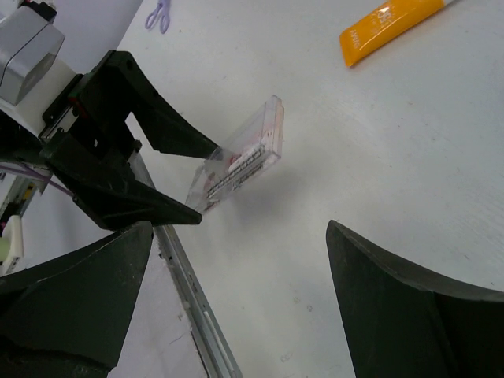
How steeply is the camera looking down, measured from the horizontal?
47 degrees
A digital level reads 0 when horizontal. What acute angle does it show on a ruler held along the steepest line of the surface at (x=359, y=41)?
9 degrees
